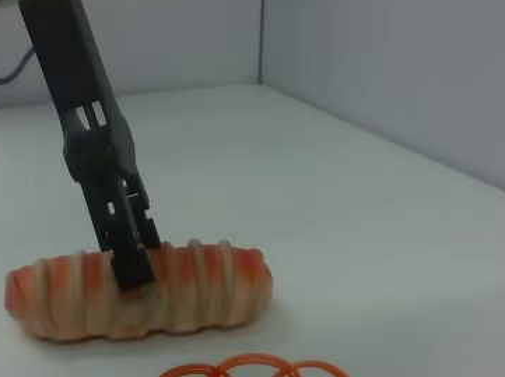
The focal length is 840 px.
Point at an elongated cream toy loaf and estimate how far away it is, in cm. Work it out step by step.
Location: (65, 299)
Edges: (6, 306), (271, 279)
Apparent size = sqrt((271 - 6)**2 + (306 - 279)**2) = 266 px
Actual size ~ 14.3 cm
Distance from the camera = focal length * actual size / apparent size = 840 * 14.3 / 266 = 45.2 cm
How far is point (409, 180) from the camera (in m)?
0.689
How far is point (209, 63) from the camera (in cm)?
96.8
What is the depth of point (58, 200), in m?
0.654
